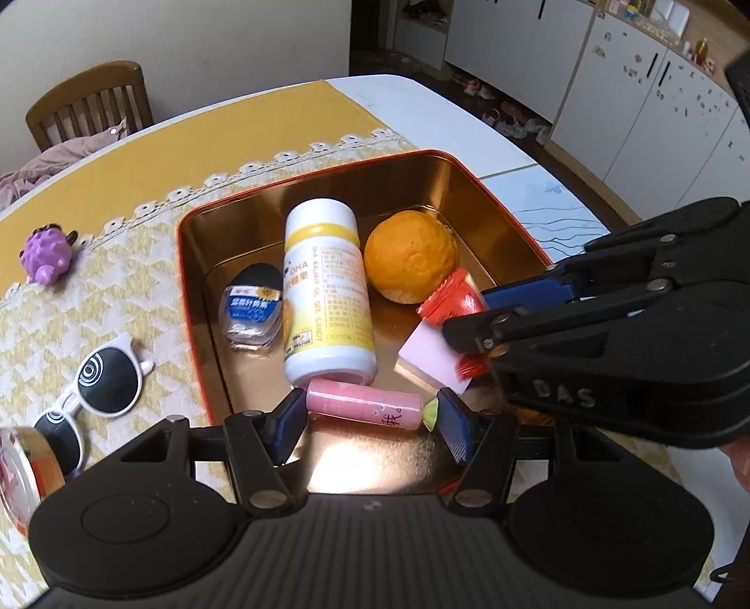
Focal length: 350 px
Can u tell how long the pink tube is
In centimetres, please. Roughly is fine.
5 cm
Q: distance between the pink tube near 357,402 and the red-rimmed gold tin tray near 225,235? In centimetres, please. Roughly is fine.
13 cm
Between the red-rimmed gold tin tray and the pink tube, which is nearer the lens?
The pink tube
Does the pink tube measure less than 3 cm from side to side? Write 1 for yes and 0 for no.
1
